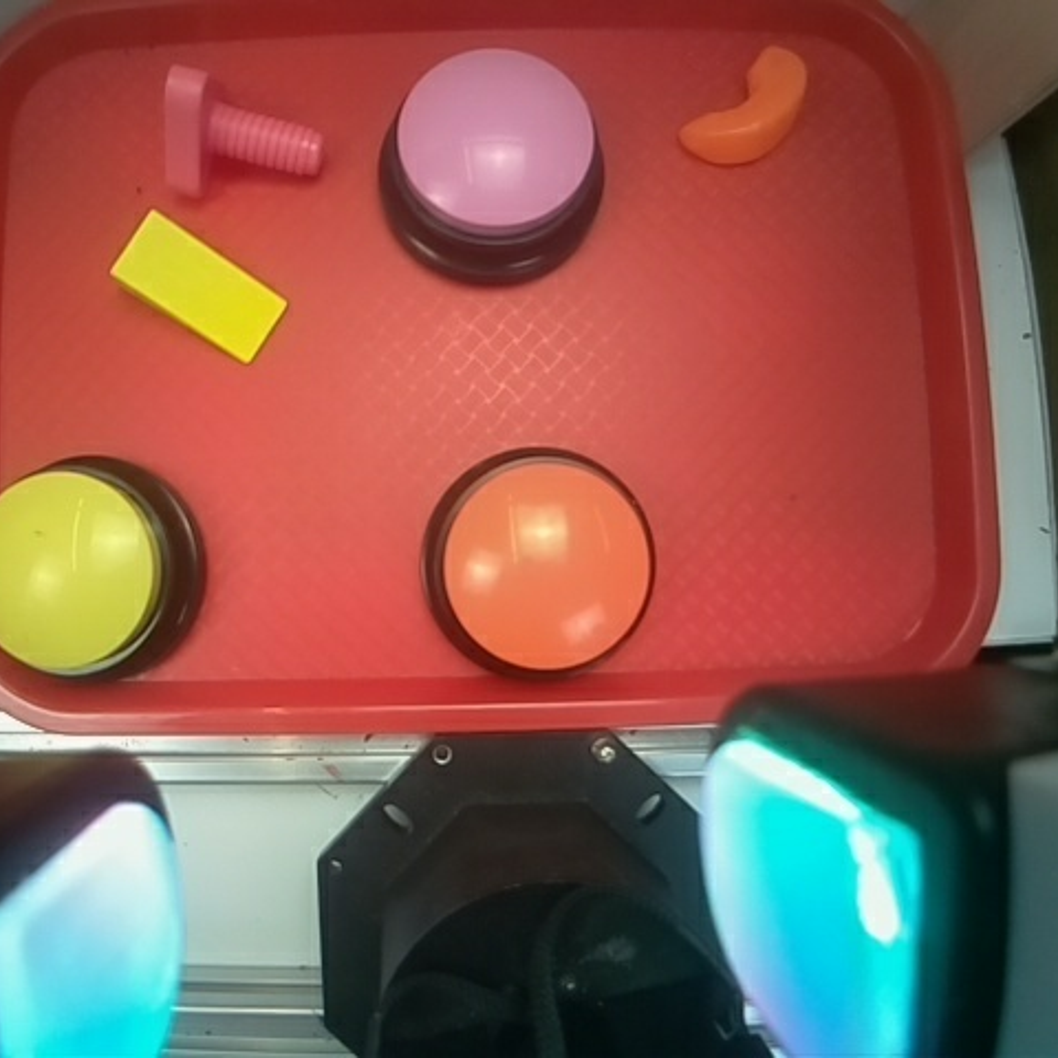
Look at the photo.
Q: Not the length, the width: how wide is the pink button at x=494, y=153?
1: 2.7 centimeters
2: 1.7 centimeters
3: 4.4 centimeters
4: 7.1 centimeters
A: 4: 7.1 centimeters
